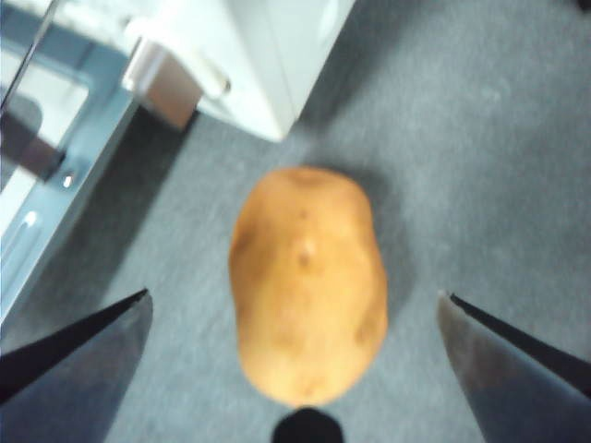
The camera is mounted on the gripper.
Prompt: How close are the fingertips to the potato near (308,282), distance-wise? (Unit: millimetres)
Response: 12 mm.

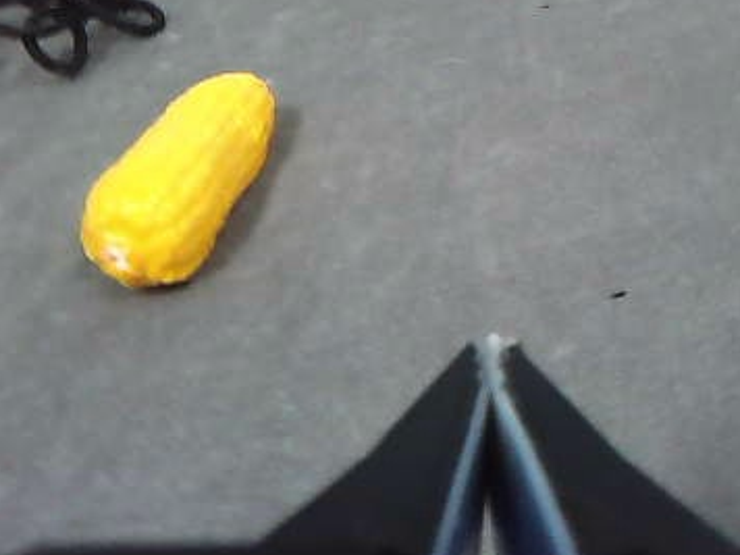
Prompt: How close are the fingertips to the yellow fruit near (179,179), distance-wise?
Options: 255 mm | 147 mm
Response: 255 mm

